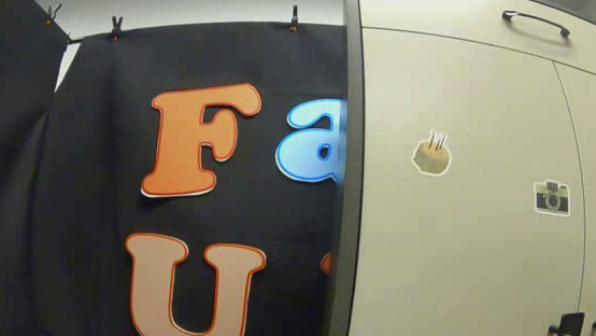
Tell me if the spot at 516,240 is beyond 10 cm from the camera. (Y/N)
=> Y.
The spot at 439,180 and the spot at 212,122: which is further from the camera?
=> The spot at 212,122.
Would the spot at 421,291 be more than 10 cm from the camera in this shot? (Y/N)
=> Y.
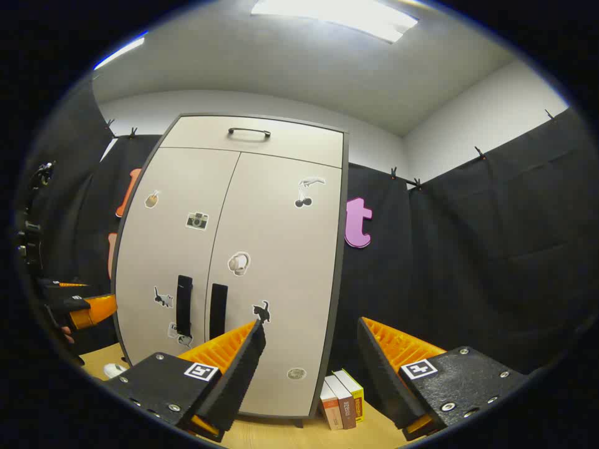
Tell me if the spot at 352,323 is beyond 43 cm from the camera. (Y/N)
=> Y.
The spot at 274,292 and the spot at 324,150: which is further from the camera?
=> The spot at 324,150.
Would the spot at 378,264 be more than 200 cm from the camera in this shot? (Y/N)
=> N.
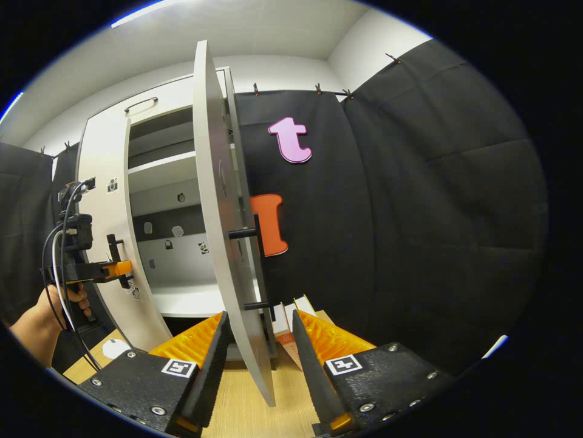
Tell me if the spot at 152,239 is beyond 28 cm from the camera. (Y/N)
=> Y.
The spot at 311,93 and the spot at 133,116: which is further from the camera?
=> The spot at 311,93.
Would the spot at 185,300 be more than 100 cm from the camera in this shot? (Y/N)
=> N.
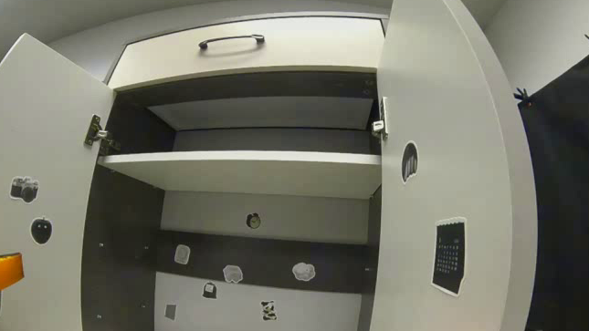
Tell me if the spot at 158,269 is beyond 90 cm from the camera. (Y/N)
=> N.
The spot at 128,103 and the spot at 30,146: which is further from the camera?
=> The spot at 128,103.
Would the spot at 283,197 be more than 100 cm from the camera in this shot? (Y/N)
=> N.
